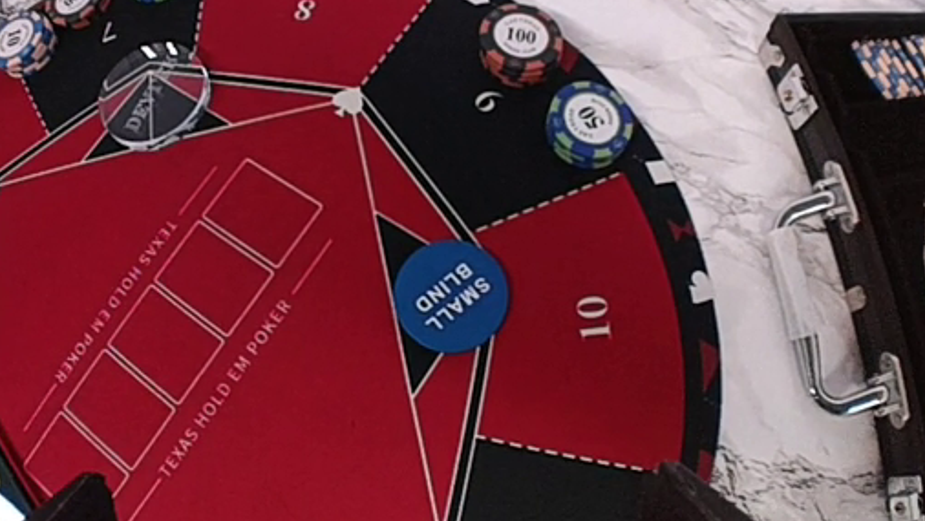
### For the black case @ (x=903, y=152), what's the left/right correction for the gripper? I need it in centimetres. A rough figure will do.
right 28

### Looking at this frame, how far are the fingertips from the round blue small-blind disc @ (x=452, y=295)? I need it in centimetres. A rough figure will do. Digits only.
17

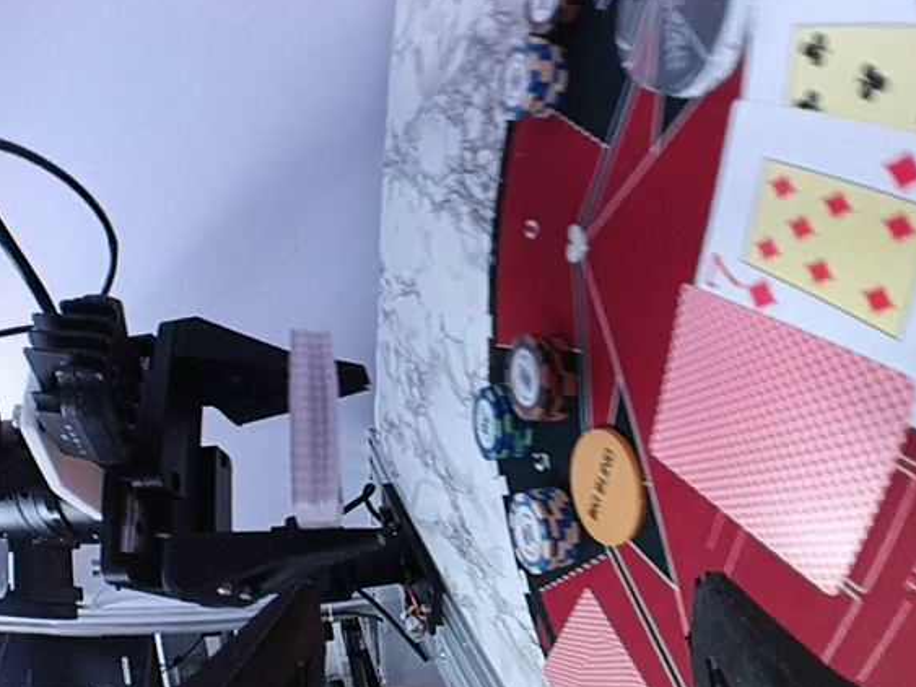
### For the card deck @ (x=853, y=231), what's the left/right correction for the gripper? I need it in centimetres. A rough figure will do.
right 9

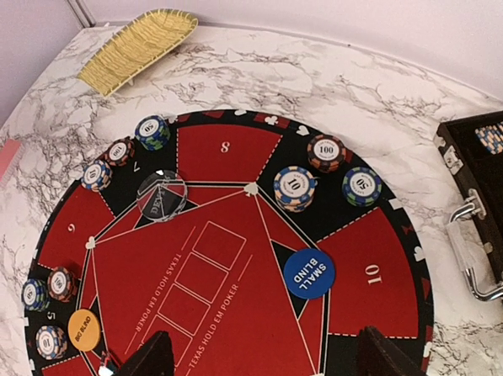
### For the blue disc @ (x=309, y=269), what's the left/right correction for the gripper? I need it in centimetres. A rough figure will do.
right 4

